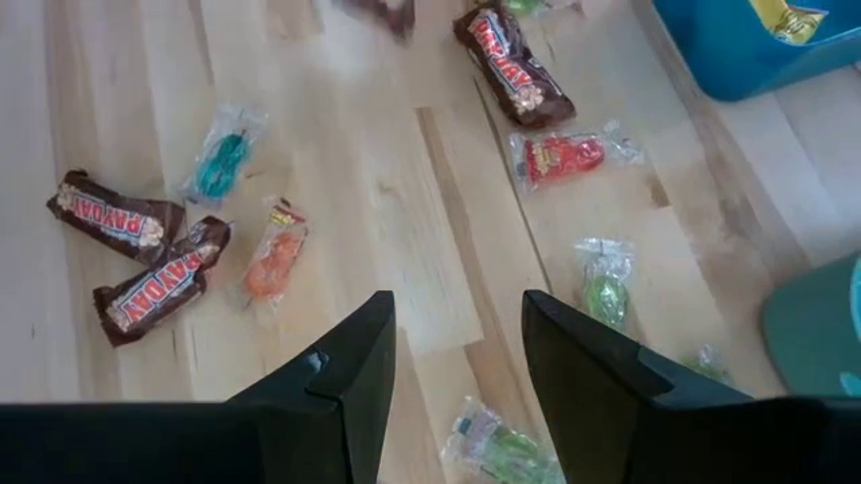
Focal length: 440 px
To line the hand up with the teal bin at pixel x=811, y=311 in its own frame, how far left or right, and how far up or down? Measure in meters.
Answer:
0.163m to the right and 0.043m down.
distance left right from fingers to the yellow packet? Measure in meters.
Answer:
0.208m to the right.
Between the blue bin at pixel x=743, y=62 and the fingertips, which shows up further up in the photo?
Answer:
The blue bin at pixel x=743, y=62.
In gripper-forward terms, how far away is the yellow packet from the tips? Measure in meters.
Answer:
0.193m.
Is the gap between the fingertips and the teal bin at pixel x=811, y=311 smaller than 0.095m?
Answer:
No.
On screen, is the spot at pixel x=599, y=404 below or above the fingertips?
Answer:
Below.
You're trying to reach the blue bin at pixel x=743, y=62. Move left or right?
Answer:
Right.
